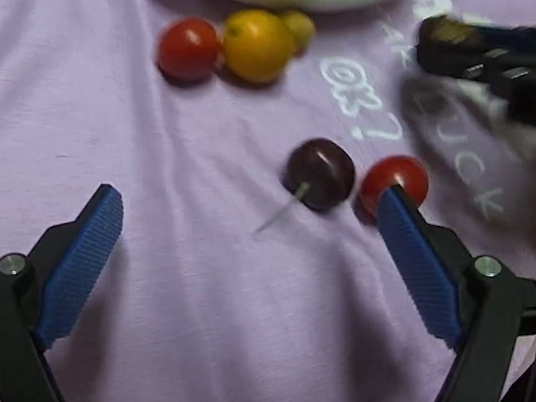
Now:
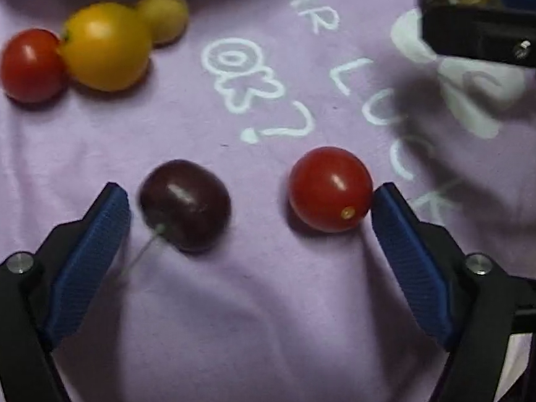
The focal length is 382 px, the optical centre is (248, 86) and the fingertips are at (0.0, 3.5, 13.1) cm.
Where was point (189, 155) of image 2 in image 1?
[326, 137]
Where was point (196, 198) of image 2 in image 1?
[336, 166]
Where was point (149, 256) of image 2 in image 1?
[287, 212]
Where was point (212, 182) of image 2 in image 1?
[345, 158]
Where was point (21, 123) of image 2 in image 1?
[170, 94]
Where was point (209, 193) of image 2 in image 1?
[347, 164]
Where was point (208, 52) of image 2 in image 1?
[325, 66]
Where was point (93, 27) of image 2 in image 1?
[253, 27]
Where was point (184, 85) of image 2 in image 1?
[309, 88]
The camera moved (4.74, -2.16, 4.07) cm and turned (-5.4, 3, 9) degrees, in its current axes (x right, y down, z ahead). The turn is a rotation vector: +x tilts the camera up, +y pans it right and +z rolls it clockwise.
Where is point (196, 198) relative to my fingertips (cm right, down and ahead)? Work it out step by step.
In image 1: (336, 166)
Lens distortion: small
Corrected for the turn = (336, 166) rotated by (5.4, -3, -9) degrees = (323, 116)
Shift in x = 323 - 196 = 127 px
Pixels from centre = 323 - 248 = 75 px
Depth = (focal length × move right - pixels from centre × move ahead) / shift = (382 × 4.74 - 75 × 4.07) / 127 = (1810.68 - 305.25) / 127 = 1505.43 / 127 = 11.9 cm
Right of the camera ≈ -1.7 cm
Down from the camera ≈ 3.6 cm
From the fingertips = (right, down, depth) - fingertips = (-1.7, 3.6, 11.9) - (0.0, 3.5, 13.1) = (-1.7, 0.1, -1.2) cm
Between the fingers? yes
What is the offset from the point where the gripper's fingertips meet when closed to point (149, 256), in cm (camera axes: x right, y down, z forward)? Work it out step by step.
In image 1: (287, 212)
Lens distortion: too large to triangulate
Depth by eye ≈ 11.8 cm
Right of the camera ≈ -3.4 cm
Down from the camera ≈ 5.8 cm
From the fingertips = (right, down, depth) - fingertips = (-3.4, 5.8, 11.8) - (0.0, 3.5, 13.1) = (-3.4, 2.3, -1.3) cm
Between the fingers? no
